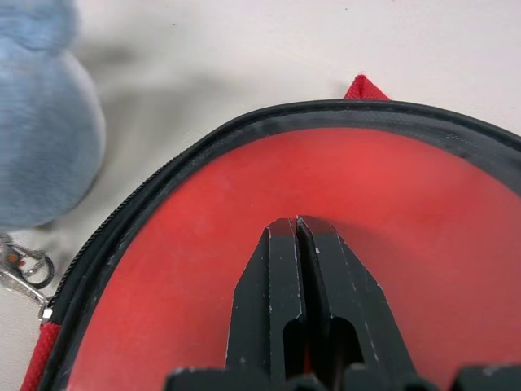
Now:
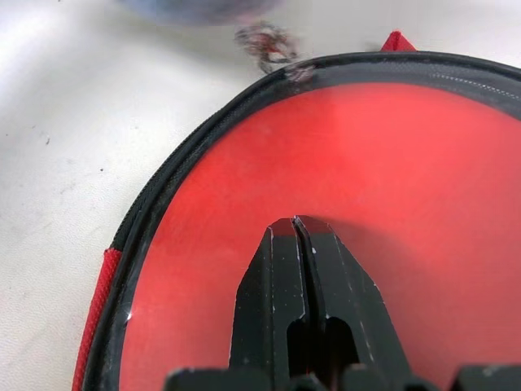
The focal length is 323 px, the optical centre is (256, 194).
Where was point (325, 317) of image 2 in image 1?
on the gripper
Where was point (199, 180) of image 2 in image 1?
[160, 229]
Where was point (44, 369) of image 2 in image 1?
out of view
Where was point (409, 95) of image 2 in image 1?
[376, 138]
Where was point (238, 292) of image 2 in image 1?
on the gripper
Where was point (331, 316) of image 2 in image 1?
on the gripper
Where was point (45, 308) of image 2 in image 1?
out of view
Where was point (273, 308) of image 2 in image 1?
on the gripper
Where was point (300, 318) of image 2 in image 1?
on the gripper
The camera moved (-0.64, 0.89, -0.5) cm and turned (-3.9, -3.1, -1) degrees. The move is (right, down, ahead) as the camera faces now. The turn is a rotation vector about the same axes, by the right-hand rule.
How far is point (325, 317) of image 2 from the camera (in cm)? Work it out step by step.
Match in image 1: it moves with the camera, so can't triangulate
Estimated depth ≈ 6.1 cm
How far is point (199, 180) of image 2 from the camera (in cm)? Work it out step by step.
Match in image 1: (160, 229)
Lens distortion: small
Without the rotation = (160, 229) rotated by (3.9, 3.1, 1) degrees = (179, 205)
Disparity in y = 205 - 180 = 25 px
Pixels from centre = 205 - 194 = 11 px
Depth = (focal length · move down - pixels from centre · move ahead) / disparity = (323 · 0.89 - 11 · (-0.5)) / 25 = (287.47 - (-5.5)) / 25 = 292.97 / 25 = 11.7 cm
